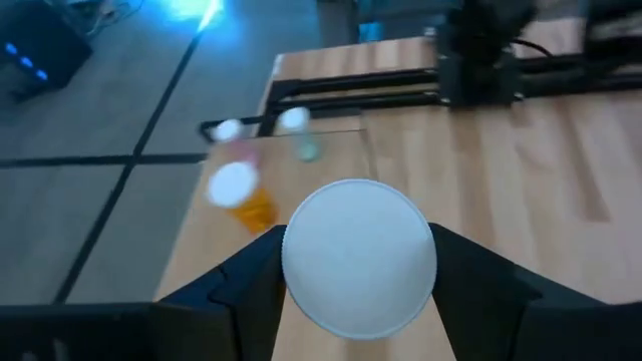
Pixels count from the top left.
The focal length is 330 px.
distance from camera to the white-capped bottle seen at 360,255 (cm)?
9.2
